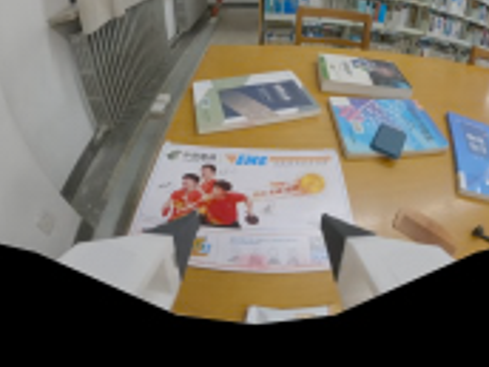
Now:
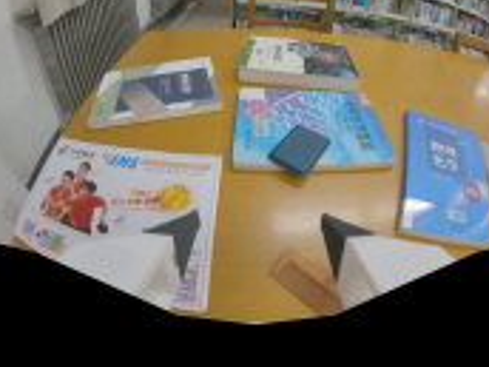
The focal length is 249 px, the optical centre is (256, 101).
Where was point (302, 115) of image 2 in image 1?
[381, 117]
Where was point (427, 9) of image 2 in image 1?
[441, 23]
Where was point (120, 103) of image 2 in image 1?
[228, 110]
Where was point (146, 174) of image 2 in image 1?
[277, 169]
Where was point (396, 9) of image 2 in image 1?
[411, 24]
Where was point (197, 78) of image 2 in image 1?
[290, 88]
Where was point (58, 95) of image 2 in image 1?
[93, 105]
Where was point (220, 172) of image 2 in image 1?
[338, 161]
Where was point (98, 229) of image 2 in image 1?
[247, 221]
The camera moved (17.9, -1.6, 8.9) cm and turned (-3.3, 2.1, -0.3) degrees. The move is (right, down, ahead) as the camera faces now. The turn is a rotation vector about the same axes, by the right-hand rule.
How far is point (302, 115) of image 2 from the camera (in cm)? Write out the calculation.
In image 1: (381, 117)
Lens distortion: too large to triangulate
Depth ≈ 42.0 cm
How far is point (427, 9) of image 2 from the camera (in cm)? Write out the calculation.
In image 1: (441, 23)
Lens distortion: too large to triangulate
Depth ≈ 204.0 cm
